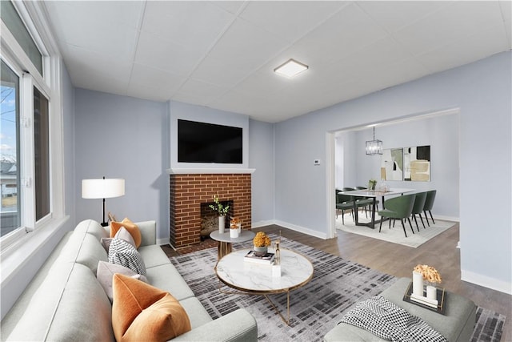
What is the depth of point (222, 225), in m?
3.037
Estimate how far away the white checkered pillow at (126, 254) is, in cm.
159.0
